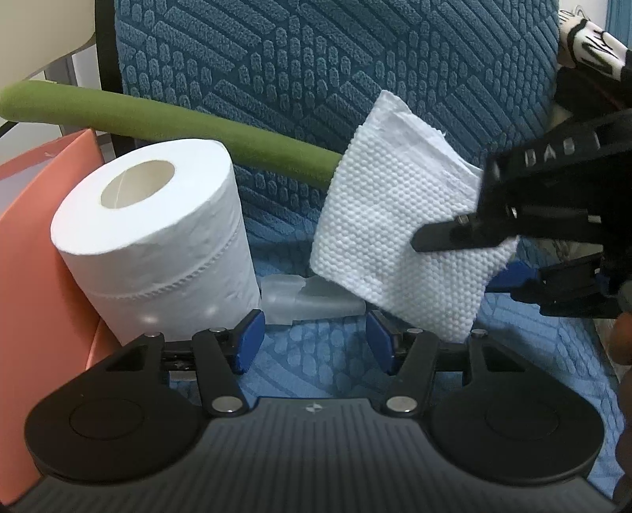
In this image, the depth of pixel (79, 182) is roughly 12.2 cm.
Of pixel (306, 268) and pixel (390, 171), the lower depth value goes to pixel (390, 171).
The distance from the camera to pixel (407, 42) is 16.3 cm.
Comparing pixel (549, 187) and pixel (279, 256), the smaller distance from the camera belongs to pixel (549, 187).
